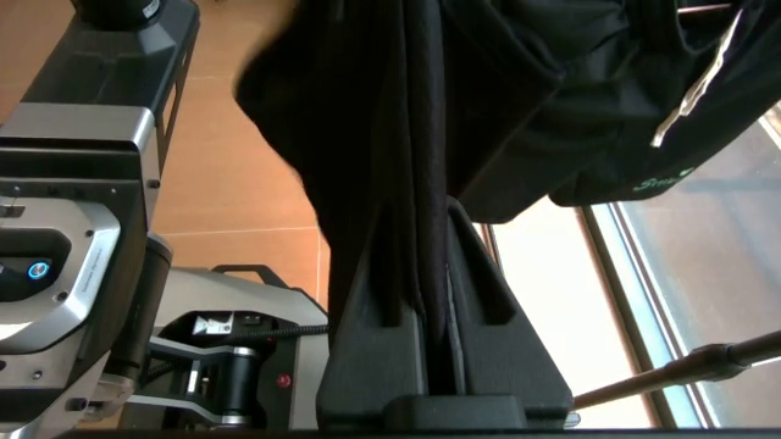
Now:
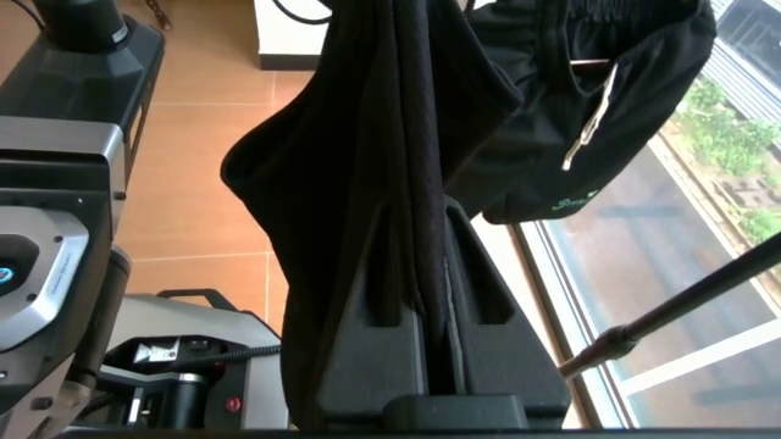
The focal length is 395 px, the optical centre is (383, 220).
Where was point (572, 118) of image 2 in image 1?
[672, 84]
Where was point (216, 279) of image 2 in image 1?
[270, 253]
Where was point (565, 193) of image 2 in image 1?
[652, 171]
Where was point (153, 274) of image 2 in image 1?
[209, 248]
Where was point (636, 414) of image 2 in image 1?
[718, 416]
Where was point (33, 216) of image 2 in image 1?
[66, 208]
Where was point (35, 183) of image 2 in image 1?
[70, 173]
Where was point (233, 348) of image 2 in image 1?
[284, 325]
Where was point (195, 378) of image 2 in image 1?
[249, 352]
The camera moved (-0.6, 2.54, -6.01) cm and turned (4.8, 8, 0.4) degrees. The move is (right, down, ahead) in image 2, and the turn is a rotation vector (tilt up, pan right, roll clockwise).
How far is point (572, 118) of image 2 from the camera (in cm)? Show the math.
Same point in image 1: (672, 84)
Lens distortion: too large to triangulate
Depth by eye ≈ 55.0 cm
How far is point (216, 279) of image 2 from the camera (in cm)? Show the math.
Same point in image 1: (270, 253)
Lens distortion: small
Corrected for the turn = (270, 253) rotated by (-4.8, -8, -0.4) degrees = (206, 290)
Disparity in y = 290 − 279 = 11 px
Pixels from centre = 290 − 220 = 70 px
Depth = (focal length × move down − pixels from centre × move ahead) / disparity = (395 × 2.54 − 70 × (-6.01)) / 11 = (1003.3 − (-420.7)) / 11 = 1424 / 11 = 129.5 cm
